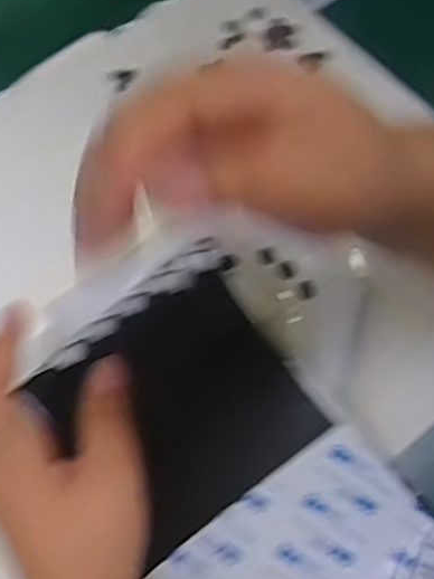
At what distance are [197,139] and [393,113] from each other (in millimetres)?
335

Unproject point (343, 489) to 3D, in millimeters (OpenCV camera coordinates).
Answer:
(63, 100, 339)

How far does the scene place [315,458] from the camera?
337 millimetres

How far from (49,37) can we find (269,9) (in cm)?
49.1

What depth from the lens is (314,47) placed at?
495 millimetres

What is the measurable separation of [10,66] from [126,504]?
824mm

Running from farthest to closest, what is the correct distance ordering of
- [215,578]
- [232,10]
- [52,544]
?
[232,10]
[215,578]
[52,544]

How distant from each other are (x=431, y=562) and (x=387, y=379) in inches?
4.95

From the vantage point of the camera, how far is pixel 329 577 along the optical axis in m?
0.328

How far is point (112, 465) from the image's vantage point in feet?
0.915

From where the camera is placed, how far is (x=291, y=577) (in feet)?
1.070

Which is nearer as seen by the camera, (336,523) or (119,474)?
(119,474)

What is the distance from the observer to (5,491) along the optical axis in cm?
26.8

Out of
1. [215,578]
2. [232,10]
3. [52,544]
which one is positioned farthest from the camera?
[232,10]

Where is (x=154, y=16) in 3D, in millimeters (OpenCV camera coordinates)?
(-47, -204, 523)

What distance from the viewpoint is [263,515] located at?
1.083ft

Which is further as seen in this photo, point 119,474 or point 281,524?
point 281,524

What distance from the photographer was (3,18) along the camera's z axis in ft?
3.009

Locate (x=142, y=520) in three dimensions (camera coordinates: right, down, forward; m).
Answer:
(-0.031, 0.096, 0.278)

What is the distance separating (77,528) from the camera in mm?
269

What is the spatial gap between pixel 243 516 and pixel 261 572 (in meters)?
0.028

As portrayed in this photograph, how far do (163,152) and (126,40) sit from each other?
1.272ft

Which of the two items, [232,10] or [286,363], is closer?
[286,363]
